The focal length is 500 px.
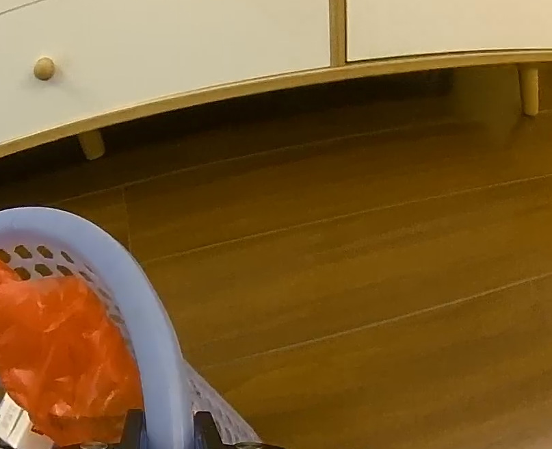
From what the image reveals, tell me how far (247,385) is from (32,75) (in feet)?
1.117

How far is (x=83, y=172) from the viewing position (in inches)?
24.24

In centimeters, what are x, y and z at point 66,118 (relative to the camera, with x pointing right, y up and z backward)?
(-20.1, 11.0, -46.5)

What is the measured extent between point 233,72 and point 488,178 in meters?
0.328

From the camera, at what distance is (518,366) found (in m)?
0.409

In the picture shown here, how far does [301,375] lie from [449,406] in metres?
0.128

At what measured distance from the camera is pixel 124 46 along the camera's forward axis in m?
0.438

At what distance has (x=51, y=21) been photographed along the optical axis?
39.7cm

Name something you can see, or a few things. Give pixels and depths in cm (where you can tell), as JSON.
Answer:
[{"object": "brown wood floor", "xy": [443, 307], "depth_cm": 45.5}, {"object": "crumpled red plastic bag", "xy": [60, 348]}]

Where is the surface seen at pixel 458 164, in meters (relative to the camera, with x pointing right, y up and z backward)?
(0.230, 0.079, -0.608)

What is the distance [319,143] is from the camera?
63.8 centimetres

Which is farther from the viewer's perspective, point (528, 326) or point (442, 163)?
point (442, 163)

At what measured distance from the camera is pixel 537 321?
44.4 centimetres

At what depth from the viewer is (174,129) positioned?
0.669 meters

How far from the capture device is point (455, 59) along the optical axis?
556mm

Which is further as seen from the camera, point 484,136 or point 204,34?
point 484,136

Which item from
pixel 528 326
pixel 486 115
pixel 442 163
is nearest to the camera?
pixel 528 326

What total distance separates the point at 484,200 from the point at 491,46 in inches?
7.39
